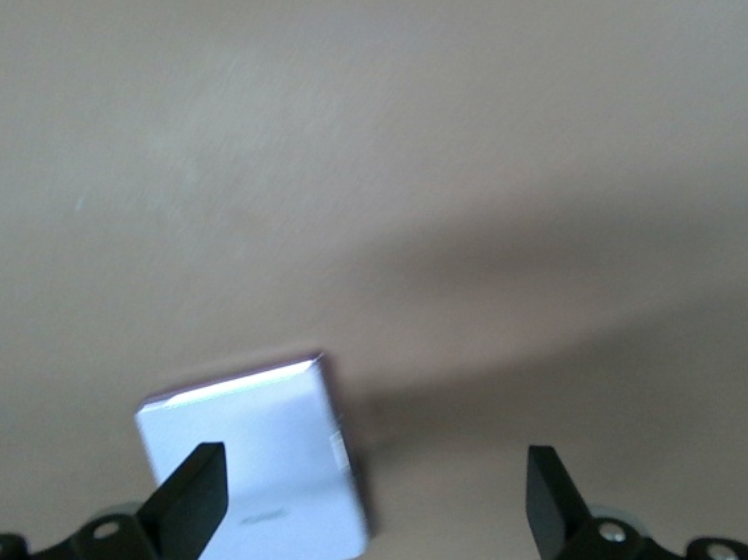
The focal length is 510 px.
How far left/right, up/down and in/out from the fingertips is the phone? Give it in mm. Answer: left 39, down 48, forward 41
